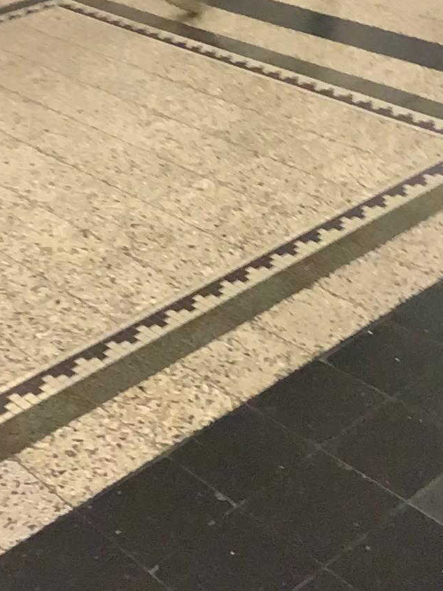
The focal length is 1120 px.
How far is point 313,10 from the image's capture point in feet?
13.6

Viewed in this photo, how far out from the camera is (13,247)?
9.22 ft

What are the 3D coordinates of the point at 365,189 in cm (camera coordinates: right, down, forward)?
(38, -28, 296)

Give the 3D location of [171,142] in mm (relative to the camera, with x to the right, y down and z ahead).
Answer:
(-149, -455, 3289)

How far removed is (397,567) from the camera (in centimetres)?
180

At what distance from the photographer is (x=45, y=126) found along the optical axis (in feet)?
11.4

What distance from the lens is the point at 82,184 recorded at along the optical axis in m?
3.09

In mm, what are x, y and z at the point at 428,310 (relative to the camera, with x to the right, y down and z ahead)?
(448, 31, 2418)

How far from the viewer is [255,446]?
2075mm

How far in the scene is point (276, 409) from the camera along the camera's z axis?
2161 millimetres

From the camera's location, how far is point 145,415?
2.18 meters

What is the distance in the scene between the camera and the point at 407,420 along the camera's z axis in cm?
211

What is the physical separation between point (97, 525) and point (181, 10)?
110 inches
